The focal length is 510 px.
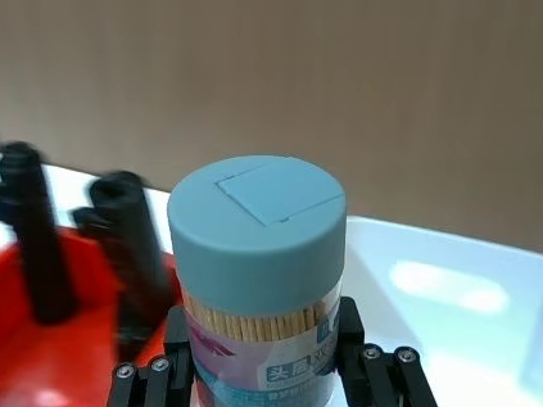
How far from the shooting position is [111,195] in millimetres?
324

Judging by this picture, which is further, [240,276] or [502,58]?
[502,58]

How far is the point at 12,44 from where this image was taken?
0.582 m

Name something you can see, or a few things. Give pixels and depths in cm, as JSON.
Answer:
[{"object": "jar", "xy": [256, 284], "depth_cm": 11.5}, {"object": "white box", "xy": [458, 267], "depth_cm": 37.4}]

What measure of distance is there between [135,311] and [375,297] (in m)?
0.185

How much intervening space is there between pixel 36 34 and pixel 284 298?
567mm

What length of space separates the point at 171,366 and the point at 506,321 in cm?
31.4

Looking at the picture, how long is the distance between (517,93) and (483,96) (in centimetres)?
2.7

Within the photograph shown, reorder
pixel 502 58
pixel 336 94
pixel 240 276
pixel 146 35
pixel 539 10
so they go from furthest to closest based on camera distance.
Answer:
pixel 146 35 > pixel 336 94 > pixel 502 58 > pixel 539 10 > pixel 240 276

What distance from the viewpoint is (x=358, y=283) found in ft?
1.341

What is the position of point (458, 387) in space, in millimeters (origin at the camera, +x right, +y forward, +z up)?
(141, 399, -138)

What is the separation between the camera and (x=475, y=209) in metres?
0.497

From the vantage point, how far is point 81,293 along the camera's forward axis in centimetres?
45.5

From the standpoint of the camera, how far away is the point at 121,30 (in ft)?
1.708

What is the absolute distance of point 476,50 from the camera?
41.8 cm

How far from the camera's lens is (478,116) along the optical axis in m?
0.447

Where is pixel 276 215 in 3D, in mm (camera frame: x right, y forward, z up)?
(1, 121, -3)

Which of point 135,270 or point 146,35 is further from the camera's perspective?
point 146,35
